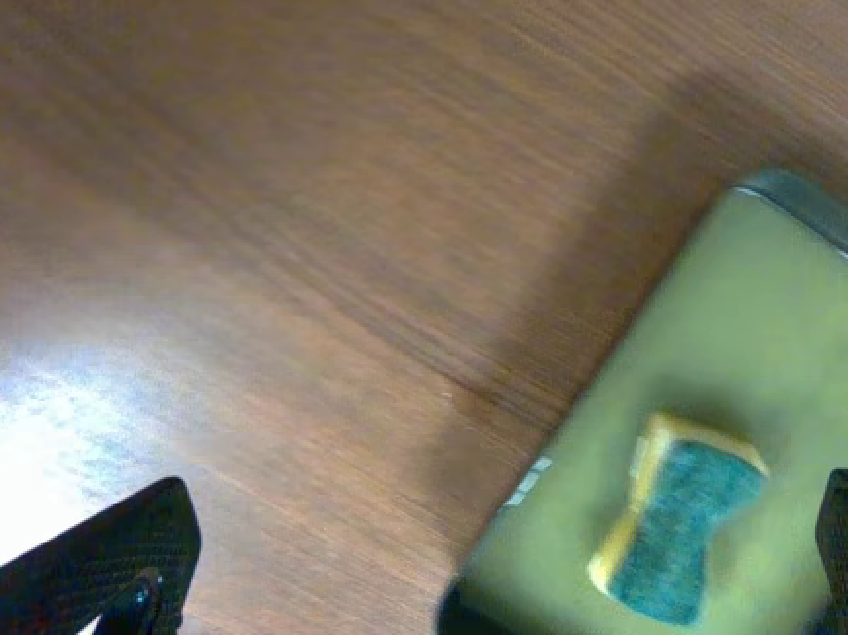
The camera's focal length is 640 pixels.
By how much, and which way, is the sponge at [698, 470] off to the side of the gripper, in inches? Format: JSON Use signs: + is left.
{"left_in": -3.4}
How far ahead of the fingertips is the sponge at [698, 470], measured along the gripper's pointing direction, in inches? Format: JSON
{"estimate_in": 6.1}
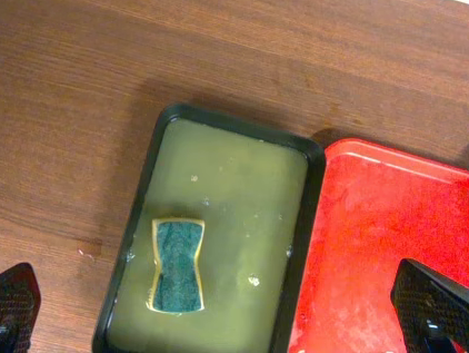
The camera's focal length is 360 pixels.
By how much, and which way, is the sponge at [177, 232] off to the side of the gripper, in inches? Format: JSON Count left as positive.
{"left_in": 1.7}
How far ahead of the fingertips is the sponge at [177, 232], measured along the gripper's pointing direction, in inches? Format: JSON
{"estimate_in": 8.8}
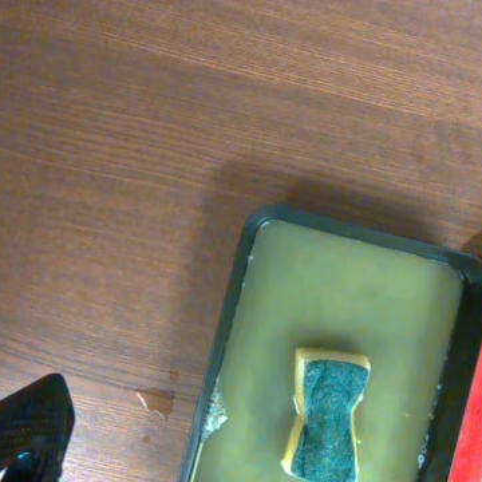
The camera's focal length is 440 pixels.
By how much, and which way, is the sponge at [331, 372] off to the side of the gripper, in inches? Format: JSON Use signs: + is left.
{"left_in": -1.2}
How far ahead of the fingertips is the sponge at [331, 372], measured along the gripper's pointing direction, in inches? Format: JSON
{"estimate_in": 6.8}
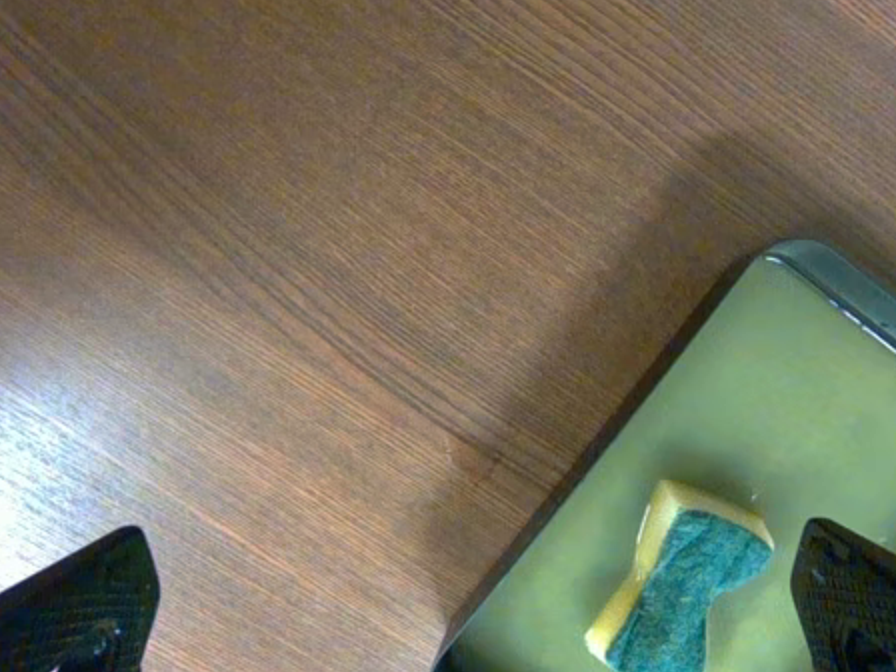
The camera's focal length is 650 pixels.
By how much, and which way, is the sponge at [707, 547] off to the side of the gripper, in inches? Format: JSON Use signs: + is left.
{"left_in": -4.1}
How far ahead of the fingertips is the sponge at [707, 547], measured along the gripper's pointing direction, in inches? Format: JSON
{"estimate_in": 5.9}
